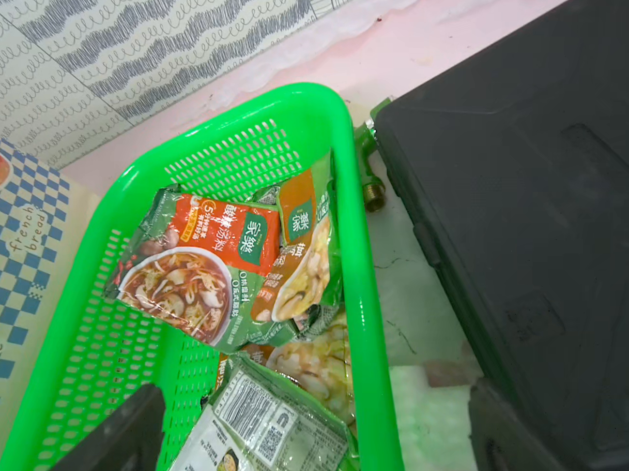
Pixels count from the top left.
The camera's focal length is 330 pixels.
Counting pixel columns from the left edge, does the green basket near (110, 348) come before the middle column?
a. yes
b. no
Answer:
a. yes
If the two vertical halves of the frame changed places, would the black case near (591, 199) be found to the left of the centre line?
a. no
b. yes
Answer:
b. yes
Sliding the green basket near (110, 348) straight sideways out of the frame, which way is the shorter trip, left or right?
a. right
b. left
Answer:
b. left
